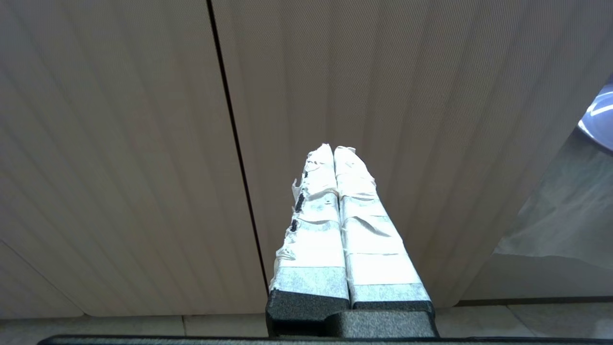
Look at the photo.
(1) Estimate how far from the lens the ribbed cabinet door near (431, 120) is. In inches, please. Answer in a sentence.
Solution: From where the picture was taken, the ribbed cabinet door near (431, 120) is about 14.1 inches away.
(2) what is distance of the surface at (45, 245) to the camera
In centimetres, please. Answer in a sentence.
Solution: From the viewpoint of this photo, the surface at (45, 245) is 51.4 centimetres away.
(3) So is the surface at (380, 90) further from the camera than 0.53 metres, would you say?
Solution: No
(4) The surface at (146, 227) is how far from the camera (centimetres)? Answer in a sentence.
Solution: The estimated depth of the surface at (146, 227) from the camera is 47.5 centimetres.
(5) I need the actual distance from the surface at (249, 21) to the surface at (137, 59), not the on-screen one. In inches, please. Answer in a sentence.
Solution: The surface at (249, 21) and the surface at (137, 59) sit about 4.6 inches from each other.
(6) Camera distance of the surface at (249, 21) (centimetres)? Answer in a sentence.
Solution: Looking through the camera, the surface at (249, 21) is about 28.1 centimetres away.
